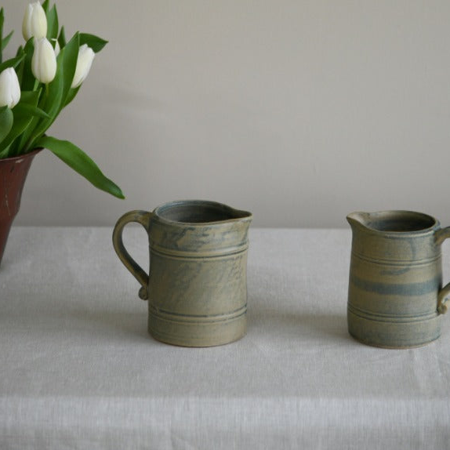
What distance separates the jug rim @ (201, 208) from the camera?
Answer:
1059 millimetres
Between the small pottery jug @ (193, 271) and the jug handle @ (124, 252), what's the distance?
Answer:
82 millimetres
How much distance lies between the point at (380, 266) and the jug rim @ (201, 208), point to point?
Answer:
168 millimetres
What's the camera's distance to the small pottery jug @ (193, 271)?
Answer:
981 millimetres
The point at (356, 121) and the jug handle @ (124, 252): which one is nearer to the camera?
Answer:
The jug handle @ (124, 252)
